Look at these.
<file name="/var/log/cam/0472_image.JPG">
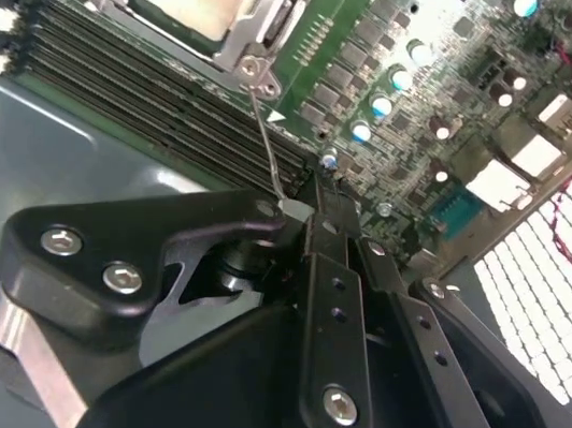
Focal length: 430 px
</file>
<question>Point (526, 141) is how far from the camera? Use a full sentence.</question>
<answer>The camera depth at point (526, 141) is 17 cm.</answer>
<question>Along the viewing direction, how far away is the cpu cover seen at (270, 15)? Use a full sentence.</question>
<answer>The cpu cover seen at (270, 15) lies at roughly 17 cm from the camera.</answer>
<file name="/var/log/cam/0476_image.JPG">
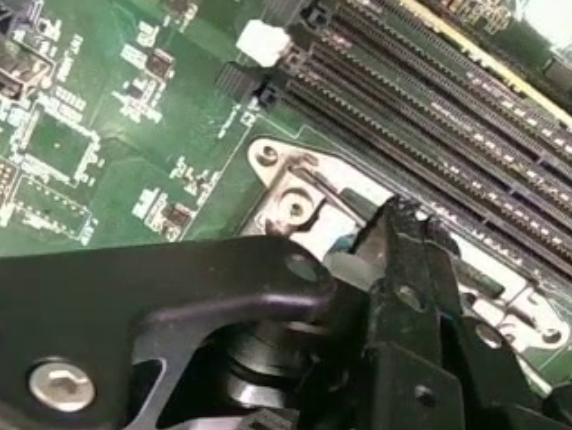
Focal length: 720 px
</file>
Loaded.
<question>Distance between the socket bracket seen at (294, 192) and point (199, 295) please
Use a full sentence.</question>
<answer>distance from the socket bracket seen at (294, 192) to point (199, 295) is roughly 9 cm</answer>
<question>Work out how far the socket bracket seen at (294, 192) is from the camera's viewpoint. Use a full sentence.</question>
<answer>The socket bracket seen at (294, 192) lies at roughly 18 cm from the camera.</answer>
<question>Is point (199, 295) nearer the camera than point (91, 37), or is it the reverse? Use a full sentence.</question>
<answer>Point (199, 295) and point (91, 37) differ in depth, and the closer of them is point (199, 295).</answer>
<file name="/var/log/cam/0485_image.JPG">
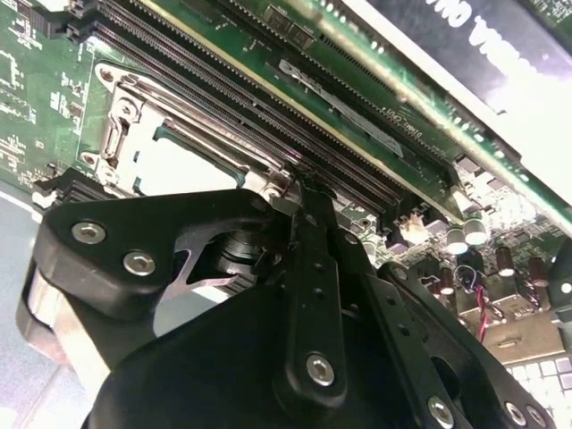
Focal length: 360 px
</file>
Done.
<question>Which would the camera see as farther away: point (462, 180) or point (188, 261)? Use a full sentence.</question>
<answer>Measured from the camera, the farther of point (462, 180) and point (188, 261) is point (462, 180).</answer>
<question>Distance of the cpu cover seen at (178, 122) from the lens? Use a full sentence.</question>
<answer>In this image, the depth of the cpu cover seen at (178, 122) is roughly 14 cm.</answer>
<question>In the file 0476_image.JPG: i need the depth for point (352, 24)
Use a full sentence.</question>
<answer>Point (352, 24) sits 16 cm from the camera.</answer>
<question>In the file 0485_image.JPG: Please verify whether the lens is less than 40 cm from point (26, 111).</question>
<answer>yes</answer>
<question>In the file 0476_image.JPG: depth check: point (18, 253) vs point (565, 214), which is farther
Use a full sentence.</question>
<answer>Between point (18, 253) and point (565, 214), the one lying at greater depth is point (18, 253).</answer>
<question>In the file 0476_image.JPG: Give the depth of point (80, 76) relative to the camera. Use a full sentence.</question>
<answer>From where the picture was taken, point (80, 76) is about 18 cm away.</answer>
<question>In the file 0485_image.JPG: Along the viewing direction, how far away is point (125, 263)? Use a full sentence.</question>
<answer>The distance between the lens and point (125, 263) is 7 cm.</answer>
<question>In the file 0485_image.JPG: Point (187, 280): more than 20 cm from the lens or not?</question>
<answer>no</answer>
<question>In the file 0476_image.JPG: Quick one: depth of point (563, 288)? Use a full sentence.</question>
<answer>Point (563, 288) is at a depth of 19 cm.</answer>
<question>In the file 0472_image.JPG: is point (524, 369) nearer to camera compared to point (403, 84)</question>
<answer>yes</answer>
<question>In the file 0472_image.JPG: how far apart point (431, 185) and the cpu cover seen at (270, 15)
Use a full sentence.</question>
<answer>A string stretched from point (431, 185) to the cpu cover seen at (270, 15) would measure 11 cm.</answer>
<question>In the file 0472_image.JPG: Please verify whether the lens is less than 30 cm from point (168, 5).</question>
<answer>yes</answer>
